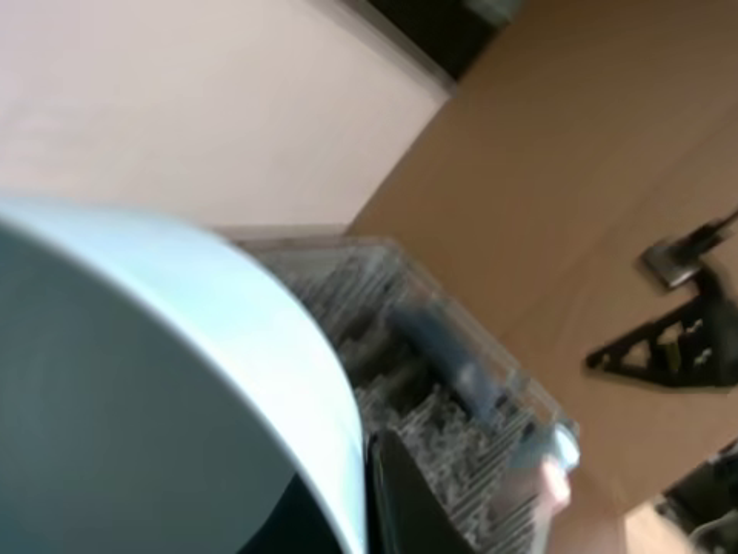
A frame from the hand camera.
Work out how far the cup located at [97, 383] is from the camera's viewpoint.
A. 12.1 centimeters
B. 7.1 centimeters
A
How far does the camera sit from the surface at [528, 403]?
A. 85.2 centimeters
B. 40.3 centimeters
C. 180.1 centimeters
A
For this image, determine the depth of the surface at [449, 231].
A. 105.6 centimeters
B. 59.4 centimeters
A
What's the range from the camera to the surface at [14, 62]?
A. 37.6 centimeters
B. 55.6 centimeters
A
